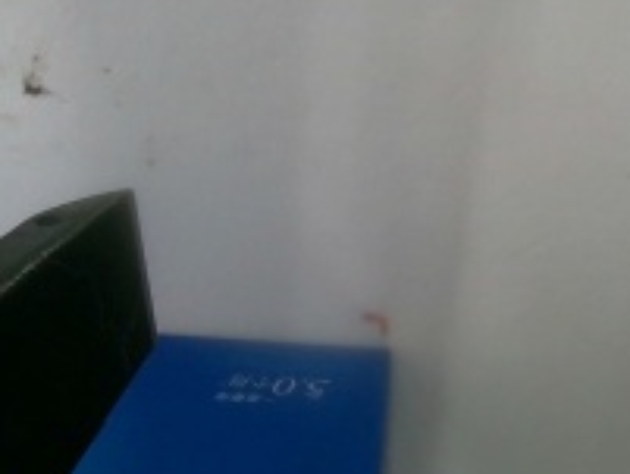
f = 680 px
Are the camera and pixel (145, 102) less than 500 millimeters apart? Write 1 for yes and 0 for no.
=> 1
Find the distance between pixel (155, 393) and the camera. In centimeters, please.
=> 22.2 centimeters.
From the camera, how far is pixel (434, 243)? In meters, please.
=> 0.230 meters.
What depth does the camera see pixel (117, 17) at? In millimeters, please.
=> 217 millimeters.
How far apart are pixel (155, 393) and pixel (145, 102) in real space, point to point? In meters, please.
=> 0.092 meters.
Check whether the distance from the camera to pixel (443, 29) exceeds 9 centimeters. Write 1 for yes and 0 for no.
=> 1
